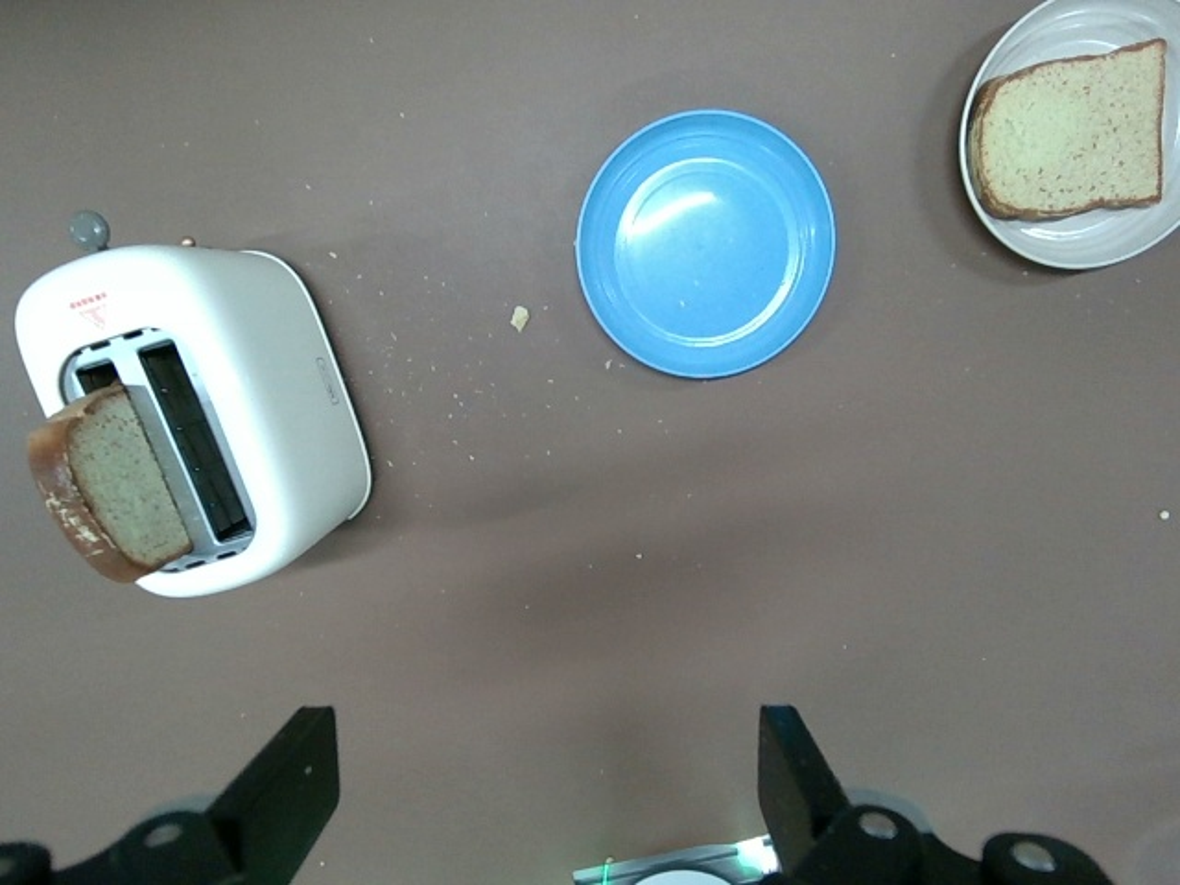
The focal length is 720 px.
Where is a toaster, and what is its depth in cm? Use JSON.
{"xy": [211, 336], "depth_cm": 43.0}
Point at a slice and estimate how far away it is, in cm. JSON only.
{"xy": [1062, 142], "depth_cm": 53.3}
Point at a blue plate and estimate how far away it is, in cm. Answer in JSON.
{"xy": [707, 225], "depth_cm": 55.9}
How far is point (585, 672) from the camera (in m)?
0.650
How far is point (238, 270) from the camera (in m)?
0.481
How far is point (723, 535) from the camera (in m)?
0.621
